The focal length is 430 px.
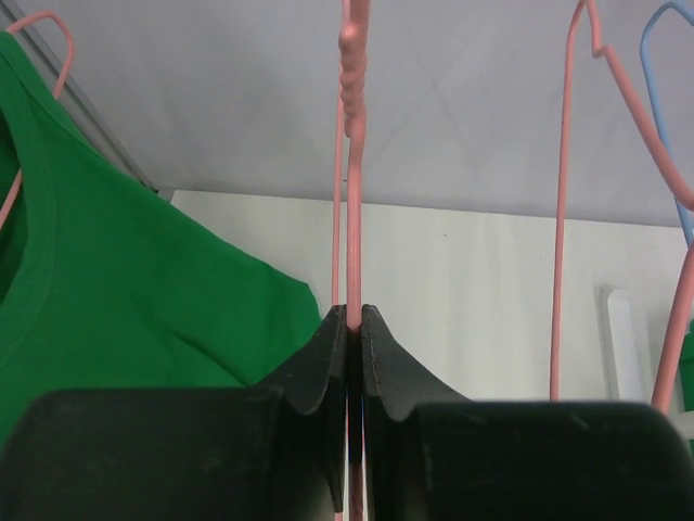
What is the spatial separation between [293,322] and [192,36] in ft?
1.133

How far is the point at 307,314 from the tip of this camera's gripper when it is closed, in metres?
0.406

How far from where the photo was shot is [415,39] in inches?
16.61

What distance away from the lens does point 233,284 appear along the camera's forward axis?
1.677 feet

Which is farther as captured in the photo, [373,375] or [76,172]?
[76,172]

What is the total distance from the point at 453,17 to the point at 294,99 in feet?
0.666

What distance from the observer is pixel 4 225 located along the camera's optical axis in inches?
10.36

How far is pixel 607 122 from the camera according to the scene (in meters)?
0.484

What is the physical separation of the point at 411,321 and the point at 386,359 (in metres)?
0.498

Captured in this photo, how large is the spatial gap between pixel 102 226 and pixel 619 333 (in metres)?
0.603

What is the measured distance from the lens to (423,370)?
0.293ft

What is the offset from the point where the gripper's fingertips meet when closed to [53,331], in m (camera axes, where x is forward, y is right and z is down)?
(0.142, -0.209, 0.030)

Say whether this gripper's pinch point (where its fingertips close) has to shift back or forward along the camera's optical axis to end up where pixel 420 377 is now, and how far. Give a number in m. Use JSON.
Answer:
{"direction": "back", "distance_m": 0.064}

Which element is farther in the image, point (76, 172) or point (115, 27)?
point (115, 27)

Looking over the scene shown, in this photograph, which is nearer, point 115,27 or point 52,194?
point 52,194

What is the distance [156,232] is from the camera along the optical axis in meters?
0.398

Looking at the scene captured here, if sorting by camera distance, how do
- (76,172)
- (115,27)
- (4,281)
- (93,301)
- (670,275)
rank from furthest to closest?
1. (670,275)
2. (115,27)
3. (93,301)
4. (76,172)
5. (4,281)

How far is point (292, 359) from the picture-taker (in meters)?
0.094

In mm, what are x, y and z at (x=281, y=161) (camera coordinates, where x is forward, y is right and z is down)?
(615, -103, -145)

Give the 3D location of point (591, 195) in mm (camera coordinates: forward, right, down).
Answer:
(603, 343, -94)

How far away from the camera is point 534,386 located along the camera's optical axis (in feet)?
1.767

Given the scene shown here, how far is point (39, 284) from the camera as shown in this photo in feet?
0.920

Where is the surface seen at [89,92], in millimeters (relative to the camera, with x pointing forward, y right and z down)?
(534, -336, -215)

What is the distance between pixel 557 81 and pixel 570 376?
1.174 feet

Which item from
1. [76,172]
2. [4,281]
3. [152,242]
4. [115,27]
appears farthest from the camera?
[115,27]

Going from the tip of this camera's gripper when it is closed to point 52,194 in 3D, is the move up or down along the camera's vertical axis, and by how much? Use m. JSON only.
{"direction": "up", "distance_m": 0.065}

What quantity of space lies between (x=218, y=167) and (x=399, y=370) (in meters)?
0.619
